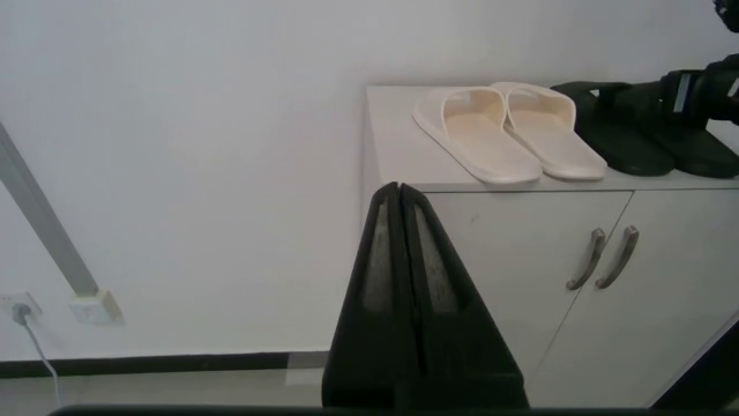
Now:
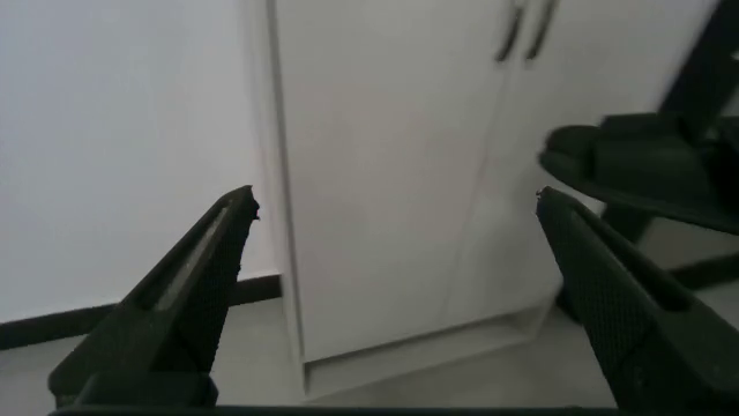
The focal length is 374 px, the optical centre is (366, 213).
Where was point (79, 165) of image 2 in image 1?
[223, 261]
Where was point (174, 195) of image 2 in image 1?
[285, 286]
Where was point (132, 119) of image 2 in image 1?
[266, 236]
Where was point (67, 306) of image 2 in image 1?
[192, 346]
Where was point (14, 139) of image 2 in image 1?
[187, 242]
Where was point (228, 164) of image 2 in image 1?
[330, 270]
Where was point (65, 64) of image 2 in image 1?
[230, 200]
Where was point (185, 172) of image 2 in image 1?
[296, 272]
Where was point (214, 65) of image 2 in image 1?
[334, 206]
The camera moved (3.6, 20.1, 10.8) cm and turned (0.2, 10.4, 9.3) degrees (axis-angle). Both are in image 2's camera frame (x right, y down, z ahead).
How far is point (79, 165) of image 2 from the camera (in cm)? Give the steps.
In image 1: (223, 261)
Lens distortion: small
Without the rotation = (223, 261) rotated by (-0.2, -10.4, -9.3) degrees = (150, 297)
Parallax in y = 297 - 165 = 132 px
Pixels from centre = 297 - 213 = 84 px
Depth = (focal length · move down - pixels from centre · move ahead) / parallax = (374 · 20.1 - 84 · 10.8) / 132 = (7517.4 - 907.2) / 132 = 6610.2 / 132 = 50.1 cm
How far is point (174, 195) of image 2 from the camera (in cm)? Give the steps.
In image 1: (285, 286)
Lens distortion: small
Without the rotation = (285, 286) rotated by (-0.2, -10.4, -9.3) degrees = (225, 310)
Parallax in y = 310 - 195 = 115 px
Pixels from centre = 310 - 213 = 97 px
Depth = (focal length · move down - pixels from centre · move ahead) / parallax = (374 · 20.1 - 97 · 10.8) / 115 = (7517.4 - 1047.6) / 115 = 6469.8 / 115 = 56.3 cm
